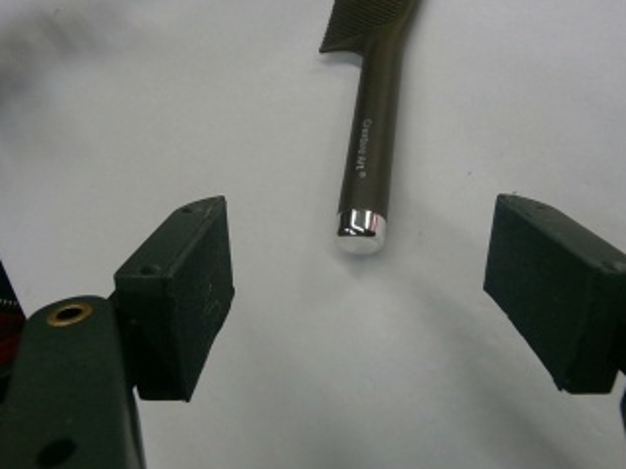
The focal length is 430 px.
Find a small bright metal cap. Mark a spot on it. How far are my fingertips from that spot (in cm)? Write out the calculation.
Where the fingertips would meet: at (363, 259), depth ≈ 11.2 cm
Small bright metal cap: at (360, 233), depth ≈ 15.0 cm
Forward = object depth − fingertip depth = 15.0 − 11.2 = 3.8 cm
Right of the fingertips ≈ 0.2 cm
Down from the fingertips ≈ -0.7 cm
Total distance = √(forward² + right² + down²) = √(3.8² + 0.2² + (-0.7)²) = 3.9 cm
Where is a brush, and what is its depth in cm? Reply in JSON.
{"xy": [368, 24], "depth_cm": 20.9}
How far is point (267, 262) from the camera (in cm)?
18.2
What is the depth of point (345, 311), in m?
0.160
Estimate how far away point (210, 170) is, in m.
0.217
